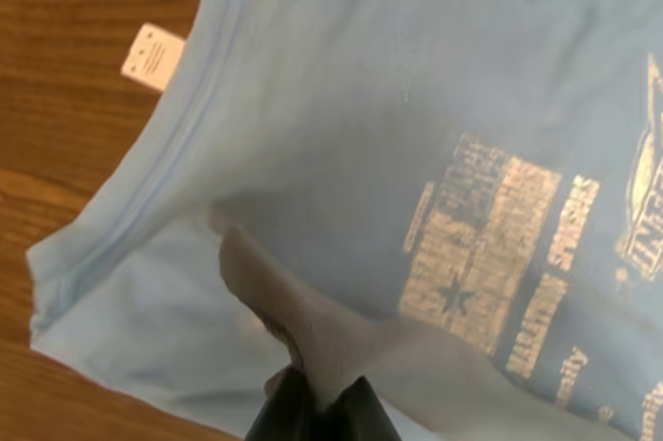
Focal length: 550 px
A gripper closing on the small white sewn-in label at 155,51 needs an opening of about 2 centimeters.
